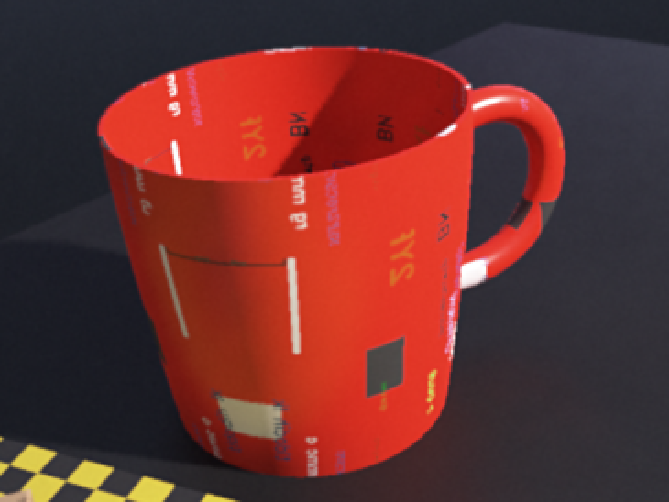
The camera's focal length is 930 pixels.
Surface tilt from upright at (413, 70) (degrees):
2°
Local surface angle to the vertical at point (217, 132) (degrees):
4°
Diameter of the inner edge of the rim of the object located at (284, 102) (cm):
9.0 cm
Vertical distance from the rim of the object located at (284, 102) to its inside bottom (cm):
8.1 cm
